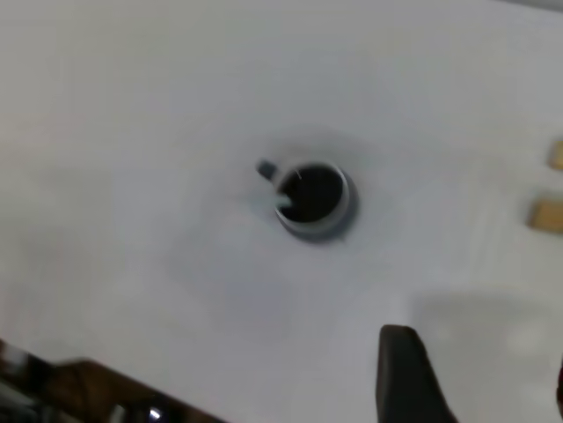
how far is the cup near (314, 201) from the spot at pixel (279, 237) in real life
No need to be exact. Tell me briefly.
Roughly 9 centimeters in a straight line.
Compute the depth of the cup near (314, 201) in camera coordinates. No need to be exact. Tell me briefly.
The depth is 57 centimeters.
Compute the depth of the spot at pixel (279, 237) in camera coordinates. No need to be exact. Tell me briefly.
Around 63 centimeters.
